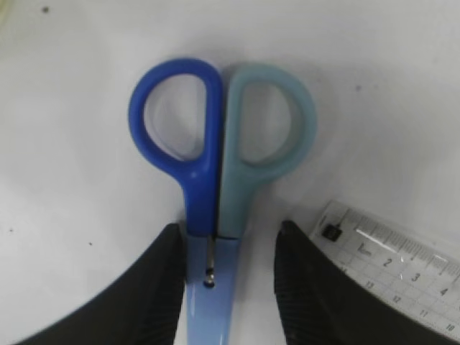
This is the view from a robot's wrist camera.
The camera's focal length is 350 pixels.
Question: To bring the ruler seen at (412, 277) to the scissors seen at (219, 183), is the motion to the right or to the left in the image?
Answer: left

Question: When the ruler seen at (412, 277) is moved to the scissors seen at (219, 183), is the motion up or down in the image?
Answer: up

